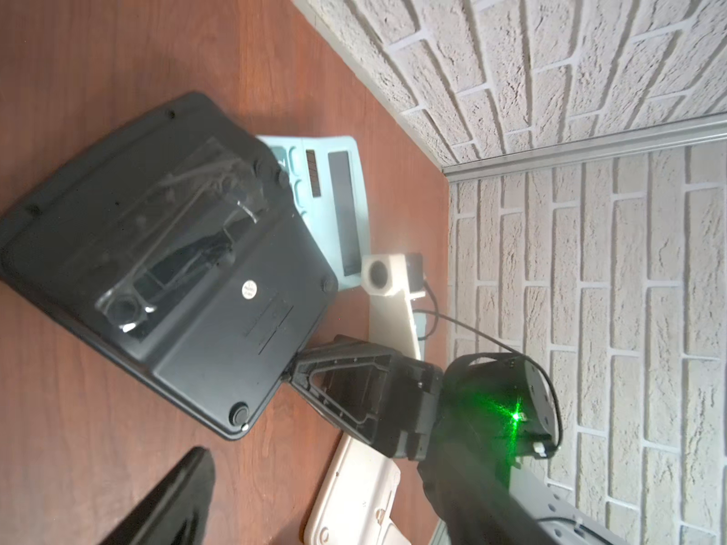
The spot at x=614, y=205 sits 63.1 cm from the camera.
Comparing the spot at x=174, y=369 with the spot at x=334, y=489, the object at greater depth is the spot at x=334, y=489.
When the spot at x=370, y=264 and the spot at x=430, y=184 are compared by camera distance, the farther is the spot at x=430, y=184.
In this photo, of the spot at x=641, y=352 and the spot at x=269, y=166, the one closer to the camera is the spot at x=269, y=166.
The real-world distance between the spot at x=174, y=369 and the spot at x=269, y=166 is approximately 11.0 cm.
